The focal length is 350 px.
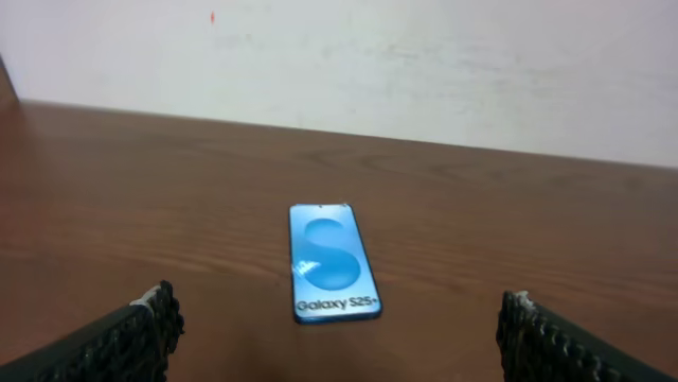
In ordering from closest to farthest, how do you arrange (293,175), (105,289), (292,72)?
(105,289)
(293,175)
(292,72)

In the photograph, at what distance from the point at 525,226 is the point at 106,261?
461 millimetres

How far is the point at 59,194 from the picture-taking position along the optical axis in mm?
388

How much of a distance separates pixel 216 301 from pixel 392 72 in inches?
17.23

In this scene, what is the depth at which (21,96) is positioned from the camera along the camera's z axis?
590 mm

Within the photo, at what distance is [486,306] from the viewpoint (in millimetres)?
314

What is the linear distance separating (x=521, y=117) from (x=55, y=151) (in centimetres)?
72.2

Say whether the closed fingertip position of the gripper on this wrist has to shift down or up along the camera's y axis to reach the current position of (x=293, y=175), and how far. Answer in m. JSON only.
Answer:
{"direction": "up", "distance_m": 0.056}

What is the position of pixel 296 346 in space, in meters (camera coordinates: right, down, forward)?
(-0.035, 0.118, 0.262)

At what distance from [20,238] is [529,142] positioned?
28.54 inches

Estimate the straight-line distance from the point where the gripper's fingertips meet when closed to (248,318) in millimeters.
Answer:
210

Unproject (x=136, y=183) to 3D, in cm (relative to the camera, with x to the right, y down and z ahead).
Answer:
(-25.5, -1.1, 42.3)

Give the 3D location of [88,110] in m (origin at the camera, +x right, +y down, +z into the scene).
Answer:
(-0.439, -0.140, 0.590)

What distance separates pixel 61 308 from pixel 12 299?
1.62 inches

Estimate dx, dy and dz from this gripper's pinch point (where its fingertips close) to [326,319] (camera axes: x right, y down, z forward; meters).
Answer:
(-0.011, 0.070, 0.184)

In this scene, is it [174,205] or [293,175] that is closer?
[174,205]

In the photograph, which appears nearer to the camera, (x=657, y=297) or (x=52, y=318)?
(x=52, y=318)

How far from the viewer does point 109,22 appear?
1.733ft

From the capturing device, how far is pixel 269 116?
602mm

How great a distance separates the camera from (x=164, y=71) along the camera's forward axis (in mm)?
565

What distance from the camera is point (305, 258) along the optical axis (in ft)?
1.081

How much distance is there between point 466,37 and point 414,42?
0.081 meters

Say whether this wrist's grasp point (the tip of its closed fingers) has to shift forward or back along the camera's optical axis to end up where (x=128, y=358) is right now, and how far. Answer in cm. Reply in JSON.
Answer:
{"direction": "back", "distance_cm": 1.7}

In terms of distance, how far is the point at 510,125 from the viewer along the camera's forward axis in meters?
0.606

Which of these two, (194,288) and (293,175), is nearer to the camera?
(194,288)

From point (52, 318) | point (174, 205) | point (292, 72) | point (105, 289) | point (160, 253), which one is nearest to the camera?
point (52, 318)

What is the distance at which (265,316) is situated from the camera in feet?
0.926
